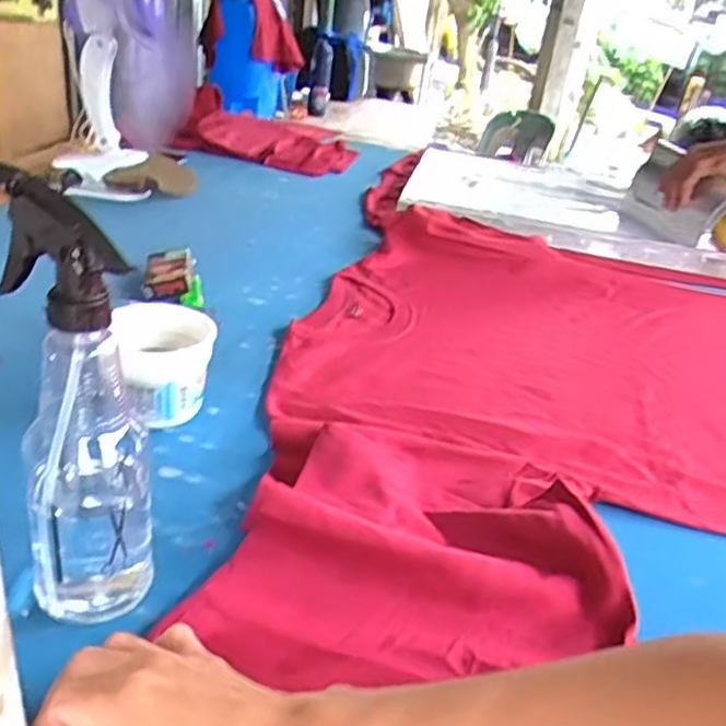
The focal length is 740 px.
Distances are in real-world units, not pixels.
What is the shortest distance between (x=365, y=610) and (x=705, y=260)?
0.897 m

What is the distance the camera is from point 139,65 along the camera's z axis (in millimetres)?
1048

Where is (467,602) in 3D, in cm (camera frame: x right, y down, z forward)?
(6.6, 15.2, 47.0)

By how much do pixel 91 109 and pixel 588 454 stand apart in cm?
86.7

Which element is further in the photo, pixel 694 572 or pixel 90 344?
pixel 694 572

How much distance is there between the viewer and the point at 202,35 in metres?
2.283

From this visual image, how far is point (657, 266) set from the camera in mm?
1153

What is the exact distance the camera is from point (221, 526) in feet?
1.730

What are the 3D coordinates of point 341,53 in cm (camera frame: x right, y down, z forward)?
(-7.9, -114.9, 275.6)

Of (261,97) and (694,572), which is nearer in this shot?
(694,572)

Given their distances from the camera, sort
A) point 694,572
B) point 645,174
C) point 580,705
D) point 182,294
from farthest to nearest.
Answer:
point 645,174, point 182,294, point 694,572, point 580,705

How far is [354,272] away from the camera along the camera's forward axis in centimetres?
94.8

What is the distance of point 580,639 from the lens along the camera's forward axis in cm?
46.7

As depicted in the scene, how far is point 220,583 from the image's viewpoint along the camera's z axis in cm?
46.1

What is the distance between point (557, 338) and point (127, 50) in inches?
27.80

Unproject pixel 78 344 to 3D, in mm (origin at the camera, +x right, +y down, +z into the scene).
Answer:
(-144, -9, 376)

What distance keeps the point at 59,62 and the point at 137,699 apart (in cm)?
145.5

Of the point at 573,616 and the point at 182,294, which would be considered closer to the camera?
the point at 573,616

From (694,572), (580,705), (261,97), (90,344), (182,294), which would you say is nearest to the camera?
(580,705)

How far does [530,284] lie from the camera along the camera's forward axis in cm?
101.0

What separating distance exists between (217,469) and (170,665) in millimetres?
249

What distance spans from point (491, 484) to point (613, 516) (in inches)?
3.89

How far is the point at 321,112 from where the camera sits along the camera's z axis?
105.05 inches
